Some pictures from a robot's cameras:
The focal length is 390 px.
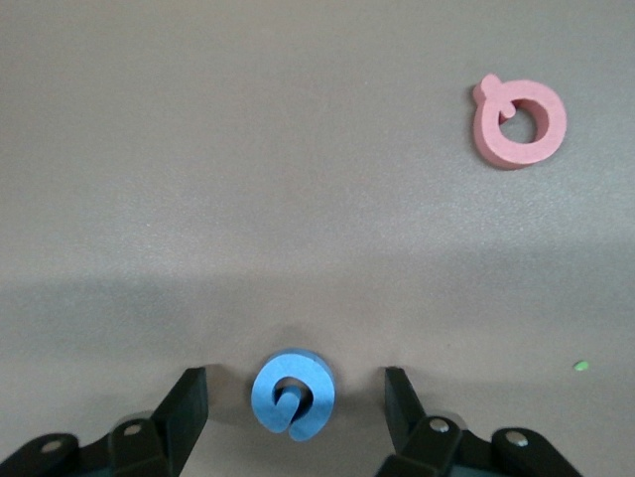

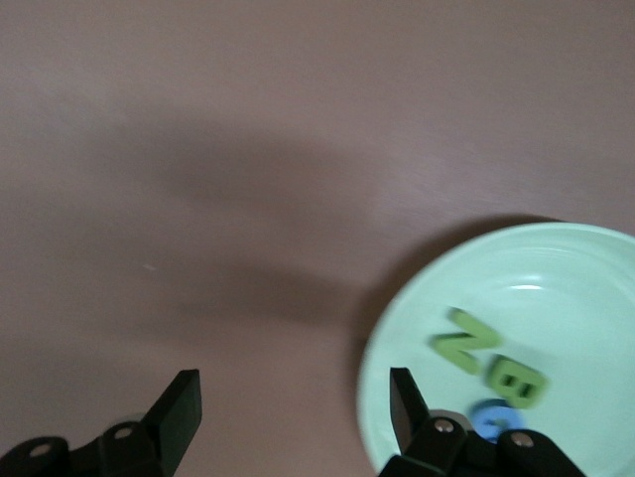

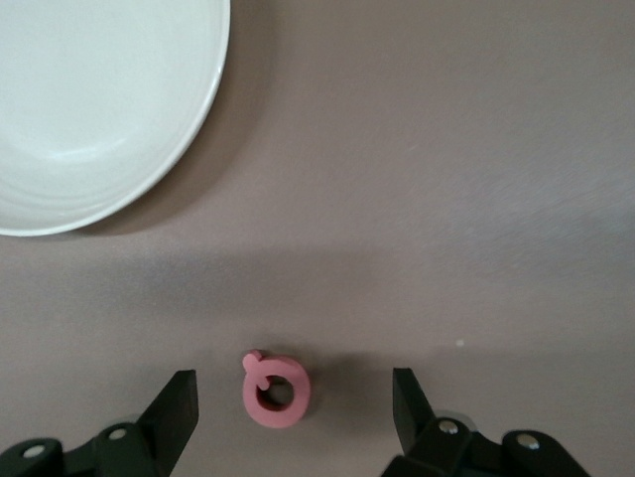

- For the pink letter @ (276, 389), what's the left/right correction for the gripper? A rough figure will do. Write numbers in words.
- left one centimetre
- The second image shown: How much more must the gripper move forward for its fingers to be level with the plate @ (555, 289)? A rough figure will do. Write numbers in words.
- six centimetres
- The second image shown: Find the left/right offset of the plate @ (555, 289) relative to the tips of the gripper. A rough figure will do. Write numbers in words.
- right fifteen centimetres
